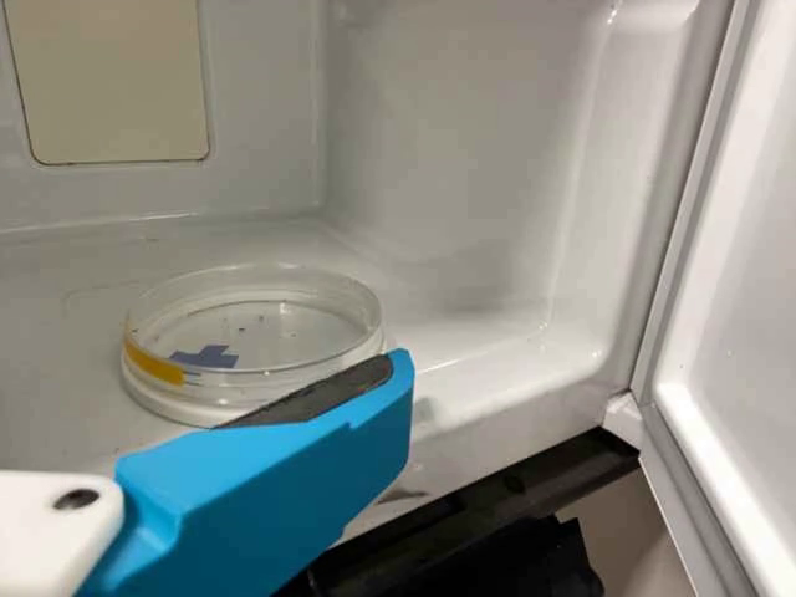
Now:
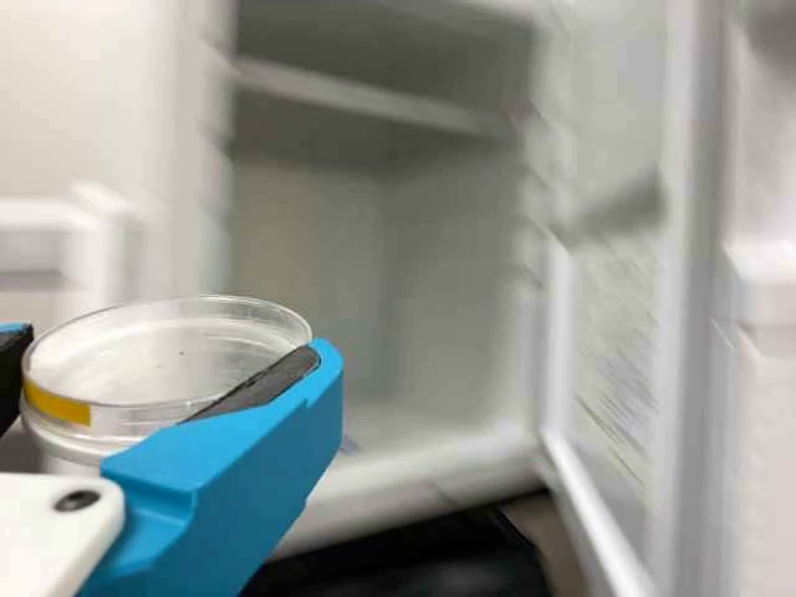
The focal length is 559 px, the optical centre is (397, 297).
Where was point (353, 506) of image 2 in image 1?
out of view
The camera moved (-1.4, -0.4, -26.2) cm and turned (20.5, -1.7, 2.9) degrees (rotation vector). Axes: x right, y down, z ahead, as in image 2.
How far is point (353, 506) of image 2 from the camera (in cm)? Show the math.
Same point in image 1: out of view, so can't triangulate
Estimated depth ≈ 34.0 cm
